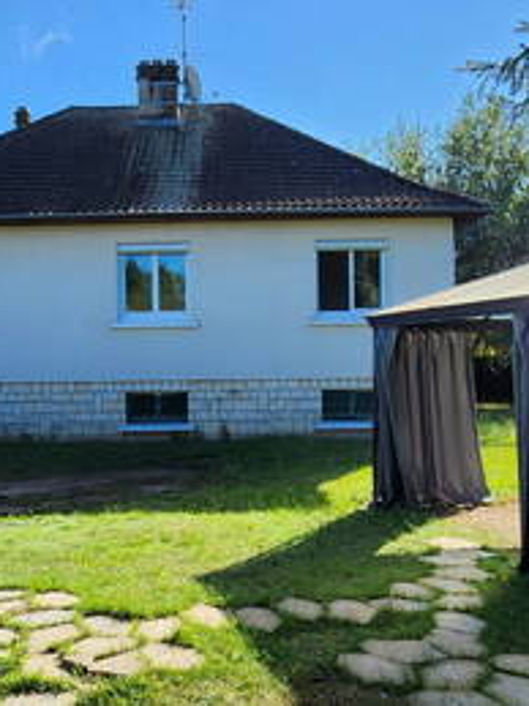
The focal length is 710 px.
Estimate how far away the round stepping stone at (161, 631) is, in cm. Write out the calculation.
Edges: (136, 631), (180, 627)
Physical size ≈ 24.1 cm
Apparent size = √((180 − 136)² + (631 − 627)²) = 44 px
Depth = focal length × physical size ÷ apparent size = 710 × 24.1 ÷ 44 = 388.9 cm
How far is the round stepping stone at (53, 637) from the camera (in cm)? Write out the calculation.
Edges: (25, 644), (80, 632)
Physical size ≈ 30.0 cm
Apparent size = √((80 − 25)² + (644 − 632)²) = 56 px
Depth = focal length × physical size ÷ apparent size = 710 × 30.0 ÷ 56 = 380.4 cm
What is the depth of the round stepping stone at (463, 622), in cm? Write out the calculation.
Edges: (432, 617), (486, 627)
Physical size ≈ 31.5 cm
Apparent size = √((486 − 432)² + (627 − 617)²) = 55 px
Depth = focal length × physical size ÷ apparent size = 710 × 31.5 ÷ 55 = 406.6 cm
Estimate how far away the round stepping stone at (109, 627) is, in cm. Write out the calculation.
Edges: (81, 622), (131, 625)
Physical size ≈ 27.5 cm
Apparent size = √((131 − 81)² + (625 − 622)²) = 50 px
Depth = focal length × physical size ÷ apparent size = 710 × 27.5 ÷ 50 = 390.5 cm
